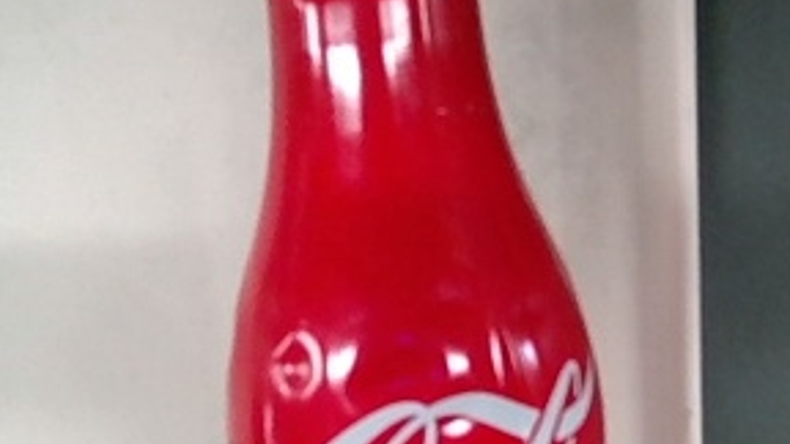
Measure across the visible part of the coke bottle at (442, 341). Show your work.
Real span ≈ 4.3 cm
Edge pixels: (233, 350), (589, 335)
Span in the image = √((589 − 233)² + (350 − 335)²) = 356 px
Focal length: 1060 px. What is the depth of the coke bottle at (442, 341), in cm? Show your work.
Depth = focal length × real span ÷ span in the image = 1060 × 4.3 ÷ 356 = 12.8 cm
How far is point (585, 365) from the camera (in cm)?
13.0
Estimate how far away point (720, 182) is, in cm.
20.7
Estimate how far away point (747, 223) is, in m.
0.207
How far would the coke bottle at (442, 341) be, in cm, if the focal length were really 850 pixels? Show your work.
Depth = focal length × real span ÷ span in the image = 850 × 4.3 ÷ 356 = 10.3 cm
